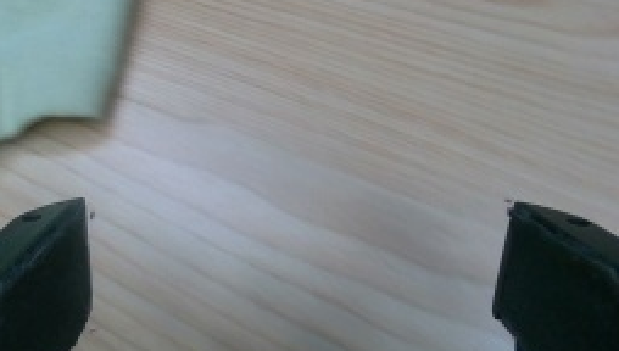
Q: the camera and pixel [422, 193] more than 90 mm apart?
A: yes
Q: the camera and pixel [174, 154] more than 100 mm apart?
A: yes
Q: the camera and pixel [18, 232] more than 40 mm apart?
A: yes
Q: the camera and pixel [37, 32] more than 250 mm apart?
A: no
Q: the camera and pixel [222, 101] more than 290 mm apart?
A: no
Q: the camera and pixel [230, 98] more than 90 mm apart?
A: yes
